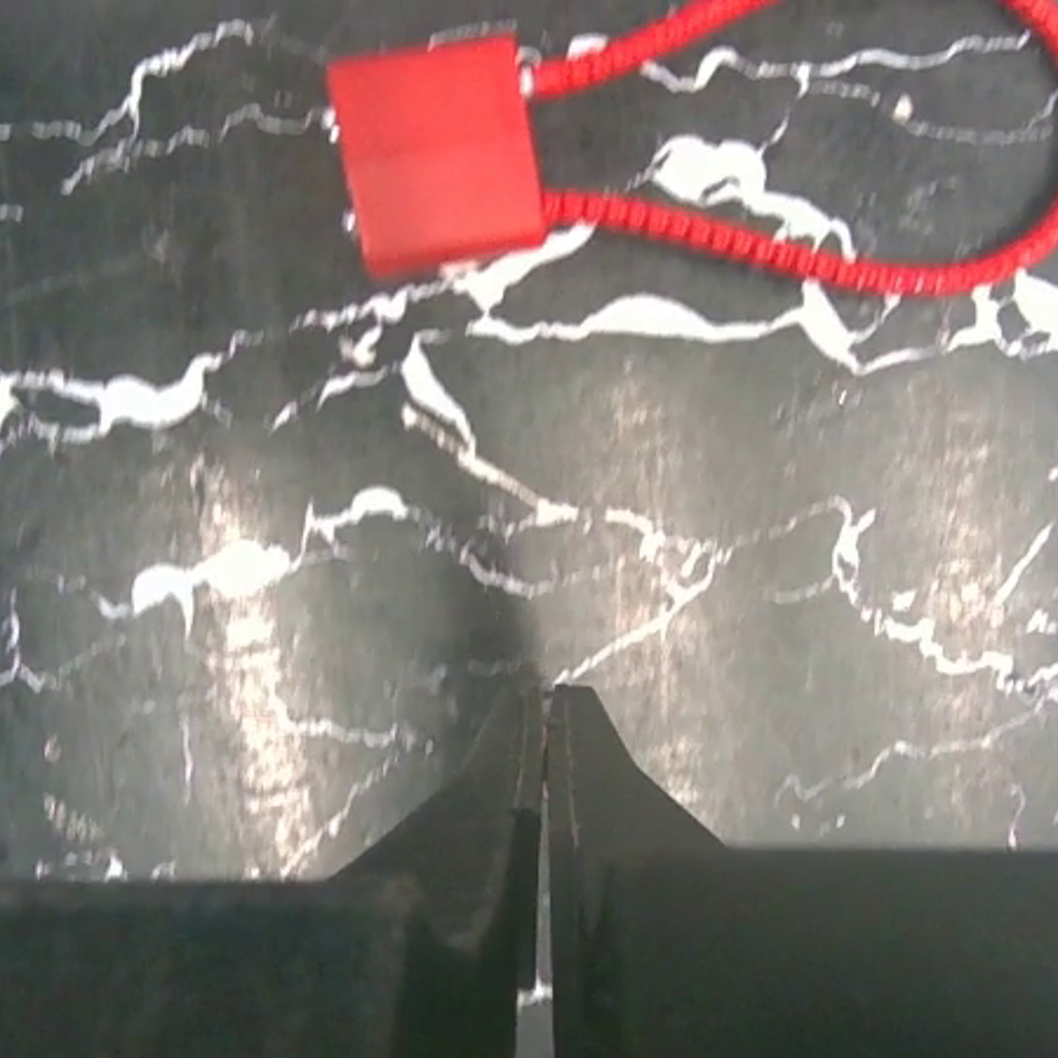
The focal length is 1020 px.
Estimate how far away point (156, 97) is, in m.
0.17
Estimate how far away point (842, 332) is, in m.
0.19
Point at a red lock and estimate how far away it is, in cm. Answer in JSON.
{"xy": [426, 104], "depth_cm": 16.0}
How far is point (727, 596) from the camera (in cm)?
19.6
